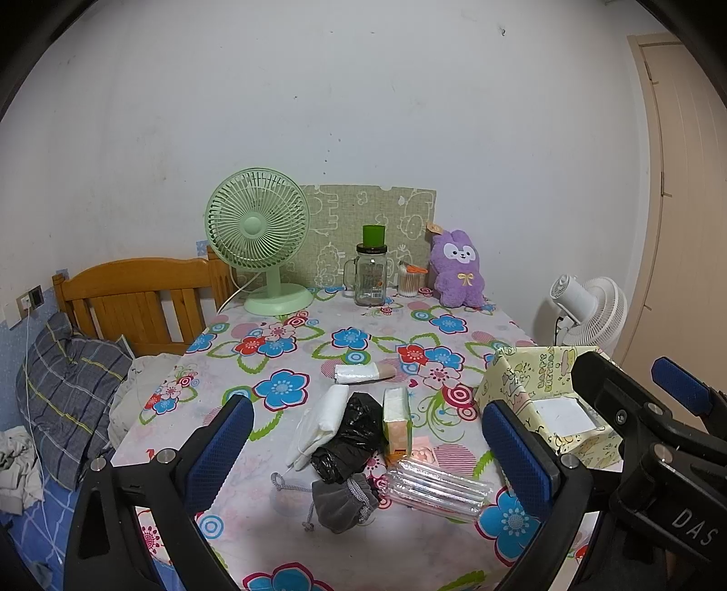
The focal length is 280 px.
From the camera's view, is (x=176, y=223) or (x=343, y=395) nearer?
(x=343, y=395)

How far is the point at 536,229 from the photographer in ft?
2.498

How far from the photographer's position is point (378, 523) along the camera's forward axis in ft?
0.700

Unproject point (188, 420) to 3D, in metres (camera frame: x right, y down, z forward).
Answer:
(-0.247, 0.141, 0.312)

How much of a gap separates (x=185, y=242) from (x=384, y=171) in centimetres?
61.2

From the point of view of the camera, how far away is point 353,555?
181 millimetres

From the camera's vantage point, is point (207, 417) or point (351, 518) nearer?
point (351, 518)

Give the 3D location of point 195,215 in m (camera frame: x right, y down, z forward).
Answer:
(-0.497, -0.298, 0.662)

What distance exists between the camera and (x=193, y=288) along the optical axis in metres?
0.724

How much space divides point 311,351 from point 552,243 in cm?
85.3

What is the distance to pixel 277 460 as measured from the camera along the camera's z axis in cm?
27.7

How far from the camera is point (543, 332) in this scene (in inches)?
36.76

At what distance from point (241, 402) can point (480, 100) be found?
907 millimetres

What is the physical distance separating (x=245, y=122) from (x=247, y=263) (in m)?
0.428

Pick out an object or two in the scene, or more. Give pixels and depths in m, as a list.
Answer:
- small swab jar (410,281): 0.722 m
- tissue pack (398,420): 0.240 m
- folded white cloth (319,420): 0.241 m
- green desk fan (259,236): 0.497 m
- wooden headboard (136,295): 0.703 m
- purple plush rabbit (456,267): 0.674 m

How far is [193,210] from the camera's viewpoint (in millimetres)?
654

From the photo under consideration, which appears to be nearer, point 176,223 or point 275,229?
point 275,229

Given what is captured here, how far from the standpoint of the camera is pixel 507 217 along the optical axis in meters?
0.741
